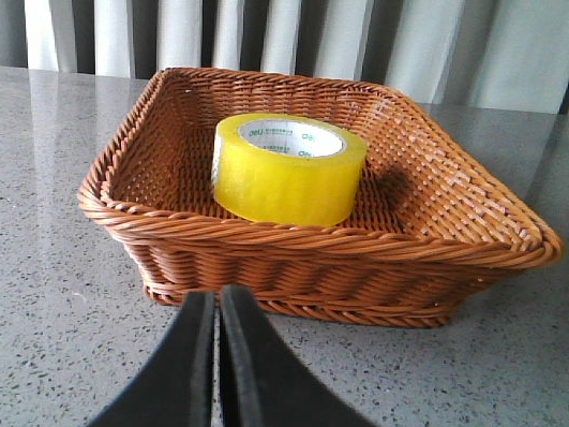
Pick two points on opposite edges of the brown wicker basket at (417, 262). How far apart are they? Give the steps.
Actual span ≈ 23.9 cm
Edges: (88, 174), (542, 221)
Span in the image = sqrt((542 - 88)^2 + (221 - 174)^2) = 456 px
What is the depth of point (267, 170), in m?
0.343
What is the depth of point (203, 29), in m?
0.745
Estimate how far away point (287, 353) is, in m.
0.083
